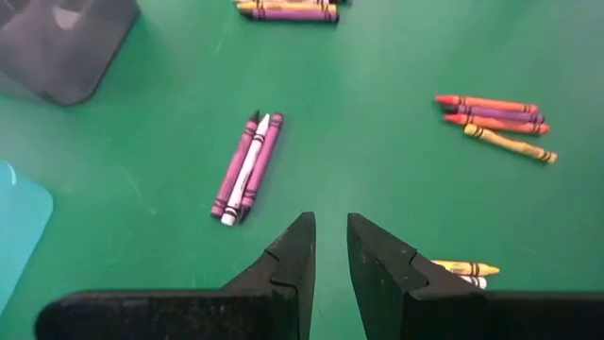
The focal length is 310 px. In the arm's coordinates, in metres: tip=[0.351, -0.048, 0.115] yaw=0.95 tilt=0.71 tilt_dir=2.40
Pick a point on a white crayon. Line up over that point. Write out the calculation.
White crayon: pixel (229, 216)
Where the gripper would land: (303, 257)
Offset right in the image ~ -0.054 m
Offset up in the image ~ 0.027 m
Image right, in the arm's axes = (cos(yaw), sin(yaw)) = (cos(0.95), sin(0.95)) = (0.582, 0.813)
Image up, in the arm's axes = (-sin(yaw), cos(yaw)) = (-0.813, 0.582)
Move = offset right * image right + offset up * image up = -0.054 * (0.582, 0.813) + 0.027 * (-0.813, 0.582) = (-0.053, -0.028) m
Target = tip + move = (0.351, -0.048) + (-0.053, -0.028) = (0.298, -0.076) m
Length of the move = sqrt((-0.053)**2 + (-0.028)**2) = 0.060 m
Lined up before the move (within 0.02 m)? 0.060 >= 0.02, so no
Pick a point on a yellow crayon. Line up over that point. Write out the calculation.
Yellow crayon: pixel (475, 131)
Where the gripper would land: (303, 257)
Offset right in the image ~ 0.146 m
Offset up in the image ~ 0.103 m
Image right, in the arm's axes = (cos(yaw), sin(yaw)) = (cos(0.95), sin(0.95)) = (0.582, 0.813)
Image up, in the arm's axes = (-sin(yaw), cos(yaw)) = (-0.813, 0.582)
Move = offset right * image right + offset up * image up = 0.146 * (0.582, 0.813) + 0.103 * (-0.813, 0.582) = (0.001, 0.179) m
Target = tip + move = (0.351, -0.048) + (0.001, 0.179) = (0.352, 0.131) m
Length of the move = sqrt(0.001**2 + 0.179**2) = 0.179 m
Lined up before the move (within 0.02 m)? 0.179 >= 0.02, so no
